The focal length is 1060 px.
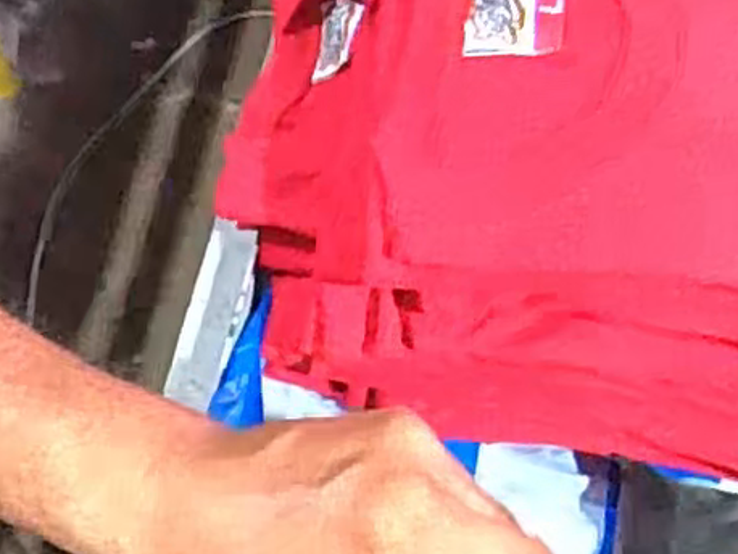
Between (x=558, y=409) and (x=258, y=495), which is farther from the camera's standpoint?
(x=558, y=409)

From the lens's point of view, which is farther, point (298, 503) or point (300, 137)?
point (300, 137)

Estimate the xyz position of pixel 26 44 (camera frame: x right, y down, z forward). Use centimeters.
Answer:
(-55.7, -37.8, 172.4)

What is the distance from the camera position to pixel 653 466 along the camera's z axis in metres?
0.484

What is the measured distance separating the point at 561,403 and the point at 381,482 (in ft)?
0.591

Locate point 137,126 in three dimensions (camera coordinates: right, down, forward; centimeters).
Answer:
(-38.3, -24.9, 175.6)

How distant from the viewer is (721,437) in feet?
1.504

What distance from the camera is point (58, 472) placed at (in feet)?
1.029

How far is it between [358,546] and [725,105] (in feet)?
0.787

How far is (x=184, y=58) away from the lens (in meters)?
1.791

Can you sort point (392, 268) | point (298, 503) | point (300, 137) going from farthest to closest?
point (300, 137)
point (392, 268)
point (298, 503)

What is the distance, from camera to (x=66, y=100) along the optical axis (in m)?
1.763

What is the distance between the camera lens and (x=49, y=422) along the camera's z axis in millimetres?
319

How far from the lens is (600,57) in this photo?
417mm

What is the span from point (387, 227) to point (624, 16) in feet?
0.421

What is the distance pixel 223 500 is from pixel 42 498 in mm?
56

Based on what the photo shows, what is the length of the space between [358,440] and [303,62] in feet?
0.984

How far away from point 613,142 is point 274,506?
7.81 inches

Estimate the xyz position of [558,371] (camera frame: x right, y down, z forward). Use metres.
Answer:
(0.078, 0.039, 0.440)

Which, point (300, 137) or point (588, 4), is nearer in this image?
point (588, 4)

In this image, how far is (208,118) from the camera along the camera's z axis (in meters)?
1.695

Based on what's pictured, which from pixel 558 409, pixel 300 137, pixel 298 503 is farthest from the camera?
pixel 300 137

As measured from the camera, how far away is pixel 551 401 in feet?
1.494
